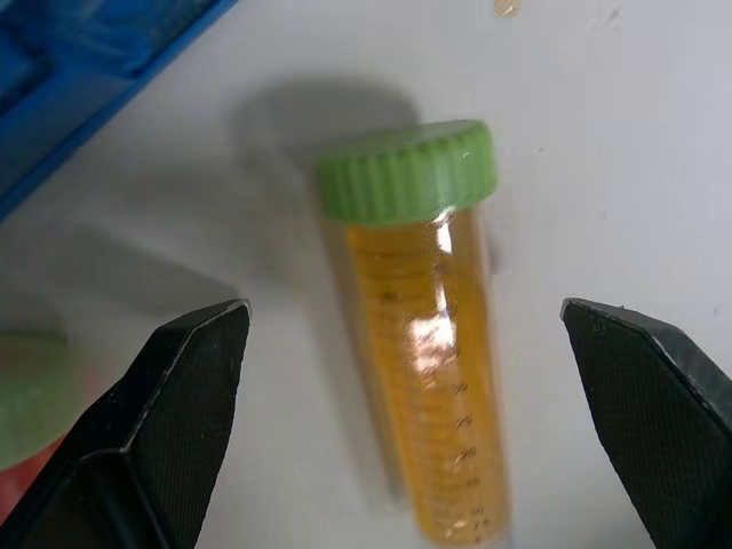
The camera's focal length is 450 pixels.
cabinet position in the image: Not in frame.
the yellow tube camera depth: 9.8 cm.
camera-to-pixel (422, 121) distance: 9.9 cm.
